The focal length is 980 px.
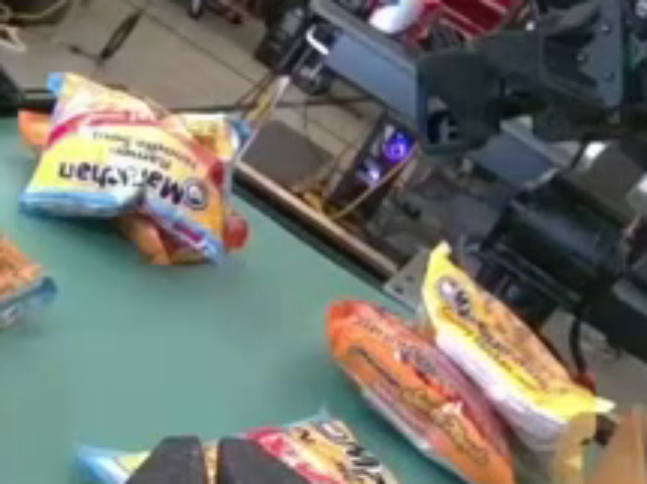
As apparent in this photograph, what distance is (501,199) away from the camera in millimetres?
761

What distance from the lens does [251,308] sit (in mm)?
628

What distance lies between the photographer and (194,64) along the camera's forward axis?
4.707 m

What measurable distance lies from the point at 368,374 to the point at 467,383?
0.064 m

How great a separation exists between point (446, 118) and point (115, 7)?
4.555 metres

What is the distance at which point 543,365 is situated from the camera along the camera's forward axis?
25.30 inches

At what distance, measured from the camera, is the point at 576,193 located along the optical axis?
2.427ft

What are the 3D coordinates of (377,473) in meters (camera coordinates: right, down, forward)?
(0.019, 0.088, 0.377)

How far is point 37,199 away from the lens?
0.565 m

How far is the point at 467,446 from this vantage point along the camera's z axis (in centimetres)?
57.7

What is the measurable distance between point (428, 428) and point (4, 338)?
0.263 meters

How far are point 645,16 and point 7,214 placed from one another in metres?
0.349

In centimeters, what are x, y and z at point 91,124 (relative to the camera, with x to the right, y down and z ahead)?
(-14.4, -7.3, 59.6)

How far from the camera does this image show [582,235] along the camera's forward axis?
0.725 metres

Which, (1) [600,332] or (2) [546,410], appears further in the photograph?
(1) [600,332]

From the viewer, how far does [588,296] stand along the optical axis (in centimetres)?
74.3

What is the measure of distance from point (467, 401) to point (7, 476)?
1.043ft

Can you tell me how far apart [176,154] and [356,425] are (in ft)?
0.628

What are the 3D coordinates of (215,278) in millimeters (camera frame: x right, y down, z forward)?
(-73, 24, 641)
